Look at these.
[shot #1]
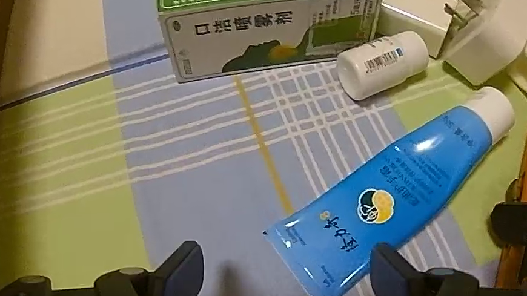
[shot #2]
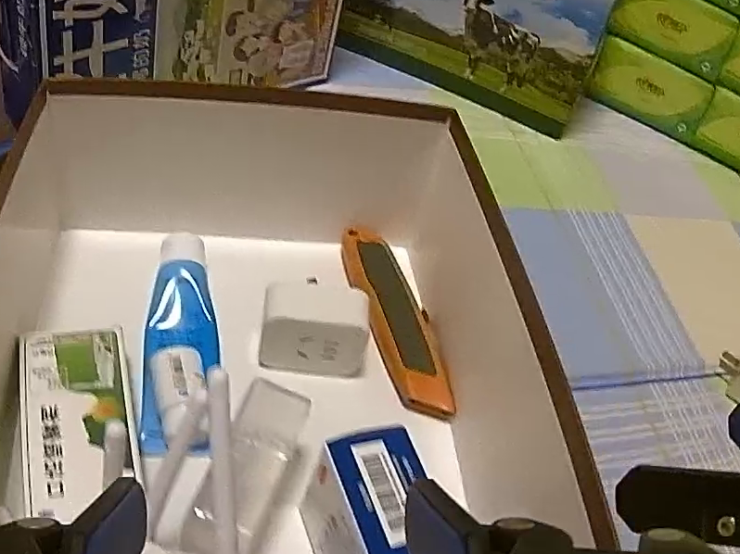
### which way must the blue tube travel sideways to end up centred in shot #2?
right

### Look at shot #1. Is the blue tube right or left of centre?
right

